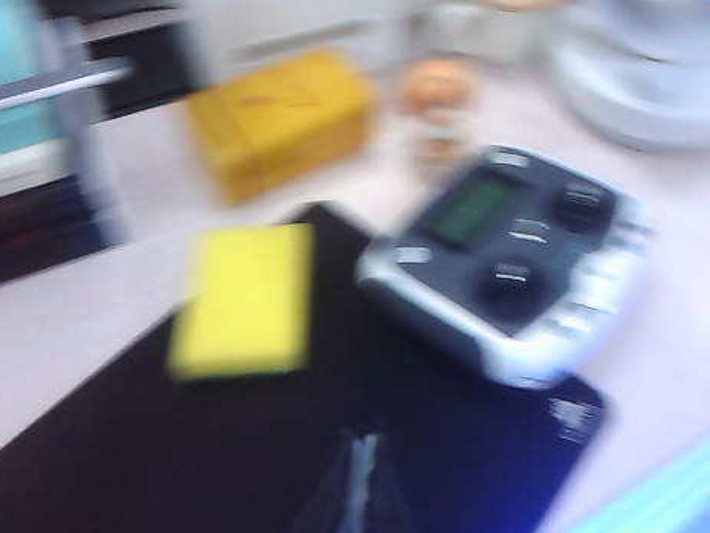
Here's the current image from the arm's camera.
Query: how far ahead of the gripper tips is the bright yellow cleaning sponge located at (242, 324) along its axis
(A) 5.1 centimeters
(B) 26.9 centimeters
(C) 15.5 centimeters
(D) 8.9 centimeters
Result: B
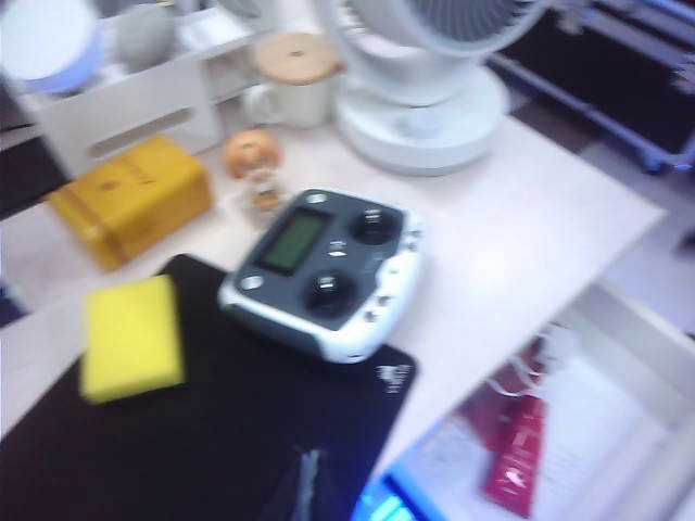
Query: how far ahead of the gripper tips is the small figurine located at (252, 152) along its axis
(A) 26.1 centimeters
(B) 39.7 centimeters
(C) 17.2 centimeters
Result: B
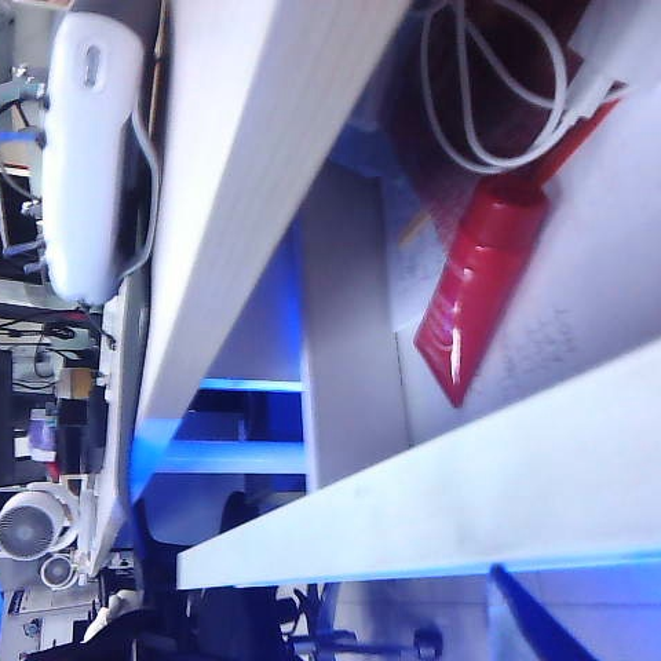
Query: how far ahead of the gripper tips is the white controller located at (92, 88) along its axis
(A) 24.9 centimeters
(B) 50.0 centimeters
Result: A
